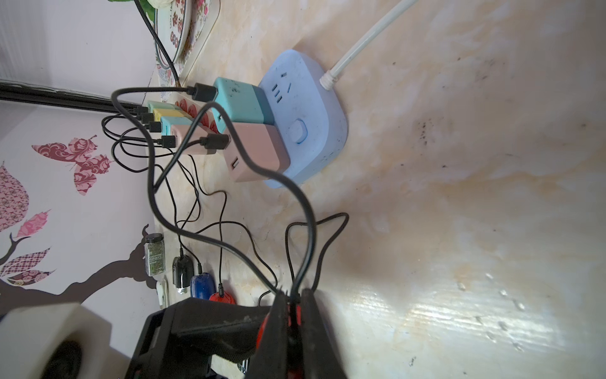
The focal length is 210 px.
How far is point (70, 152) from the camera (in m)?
0.666
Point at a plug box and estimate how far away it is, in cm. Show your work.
Pixel: (240, 98)
Opposite edges: (215, 99), (268, 102)
Span in the image = √((268 - 215)² + (102 - 99)²) = 53 px
Physical span ≈ 4.7 cm
Distance from the camera = focal length × physical span / span in the image = 210 × 4.7 / 53 = 18.6 cm
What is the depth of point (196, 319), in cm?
13.5
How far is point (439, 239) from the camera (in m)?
0.137
